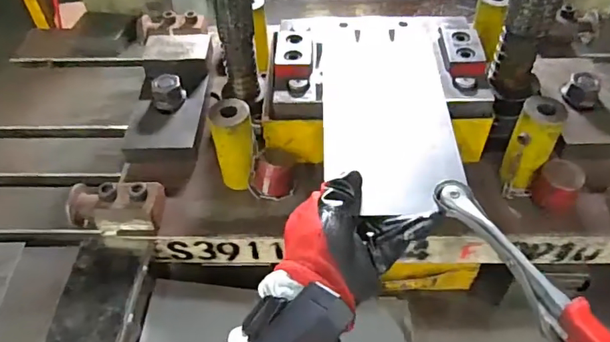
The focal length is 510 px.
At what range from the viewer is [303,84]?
20.50 inches

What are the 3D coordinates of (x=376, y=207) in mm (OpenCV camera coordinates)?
(60, 30, 424)

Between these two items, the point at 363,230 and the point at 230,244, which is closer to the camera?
the point at 363,230

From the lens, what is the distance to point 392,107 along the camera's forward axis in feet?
1.655

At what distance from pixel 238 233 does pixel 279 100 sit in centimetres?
14.2

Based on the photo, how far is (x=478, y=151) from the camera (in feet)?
1.778

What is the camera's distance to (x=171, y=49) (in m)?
0.626

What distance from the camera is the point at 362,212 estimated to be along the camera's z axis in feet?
1.375

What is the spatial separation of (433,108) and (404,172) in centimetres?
8.8

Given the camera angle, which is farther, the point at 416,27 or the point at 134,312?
the point at 416,27

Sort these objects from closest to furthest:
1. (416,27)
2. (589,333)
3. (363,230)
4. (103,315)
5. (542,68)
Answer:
(589,333)
(363,230)
(103,315)
(416,27)
(542,68)

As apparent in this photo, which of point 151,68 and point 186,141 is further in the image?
point 151,68

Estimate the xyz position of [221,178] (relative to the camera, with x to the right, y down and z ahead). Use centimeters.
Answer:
(-9.0, 0.8, 54.6)

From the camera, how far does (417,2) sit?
1485 millimetres

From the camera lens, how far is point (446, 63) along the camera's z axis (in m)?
0.535

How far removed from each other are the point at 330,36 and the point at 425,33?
109mm

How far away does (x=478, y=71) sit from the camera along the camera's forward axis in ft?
1.716

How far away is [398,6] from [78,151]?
3.214 ft

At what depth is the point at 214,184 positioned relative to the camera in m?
0.542

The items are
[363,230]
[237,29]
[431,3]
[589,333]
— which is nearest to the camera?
[589,333]

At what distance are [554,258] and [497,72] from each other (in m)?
0.207

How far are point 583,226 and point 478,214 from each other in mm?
201

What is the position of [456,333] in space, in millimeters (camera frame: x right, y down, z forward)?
(168, 180, 561)
